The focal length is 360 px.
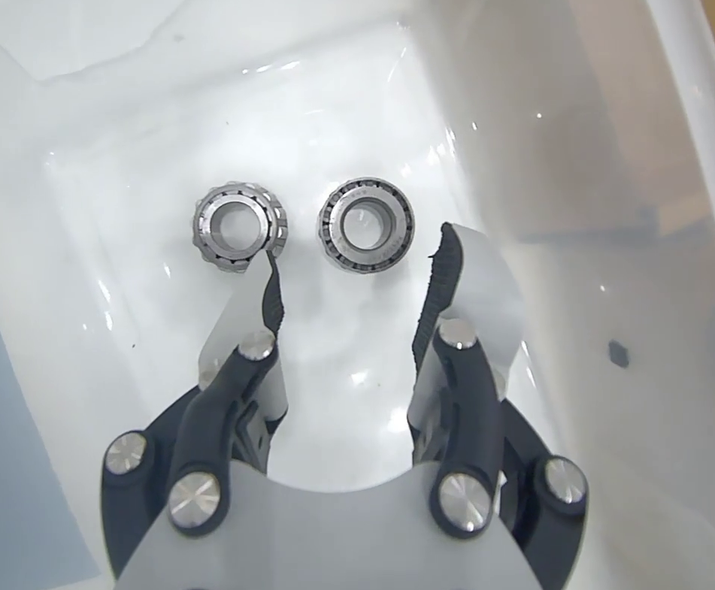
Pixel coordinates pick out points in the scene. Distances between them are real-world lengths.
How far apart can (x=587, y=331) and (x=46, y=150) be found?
225 millimetres

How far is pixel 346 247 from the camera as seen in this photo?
0.141 m

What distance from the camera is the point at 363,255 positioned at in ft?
0.468

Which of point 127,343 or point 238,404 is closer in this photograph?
point 238,404

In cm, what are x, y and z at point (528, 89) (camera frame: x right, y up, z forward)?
(5.3, 6.4, 10.5)

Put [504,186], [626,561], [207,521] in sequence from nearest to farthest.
1. [207,521]
2. [504,186]
3. [626,561]

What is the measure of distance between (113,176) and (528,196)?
16.7 centimetres

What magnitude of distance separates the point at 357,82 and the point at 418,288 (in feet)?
0.309

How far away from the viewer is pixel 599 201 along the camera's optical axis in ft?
0.327

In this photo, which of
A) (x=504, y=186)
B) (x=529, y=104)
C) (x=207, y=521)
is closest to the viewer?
(x=207, y=521)

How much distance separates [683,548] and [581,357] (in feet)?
0.244

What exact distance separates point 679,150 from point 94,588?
27.6 centimetres

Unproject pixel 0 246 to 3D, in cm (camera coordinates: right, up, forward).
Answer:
(-15.2, 1.9, 13.9)

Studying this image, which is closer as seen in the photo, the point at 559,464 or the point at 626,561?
the point at 559,464

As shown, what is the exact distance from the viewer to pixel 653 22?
6.4 centimetres

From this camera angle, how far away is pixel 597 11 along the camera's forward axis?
0.073 meters

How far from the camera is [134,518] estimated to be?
6.5 cm

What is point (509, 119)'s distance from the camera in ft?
0.392

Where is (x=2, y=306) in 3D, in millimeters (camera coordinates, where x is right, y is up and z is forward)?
(-152, -6, 143)

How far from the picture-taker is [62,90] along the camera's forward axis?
112mm

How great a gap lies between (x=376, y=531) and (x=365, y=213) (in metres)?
0.112

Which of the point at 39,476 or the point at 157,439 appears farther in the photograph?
the point at 39,476

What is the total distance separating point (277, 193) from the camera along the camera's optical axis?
5.89 inches
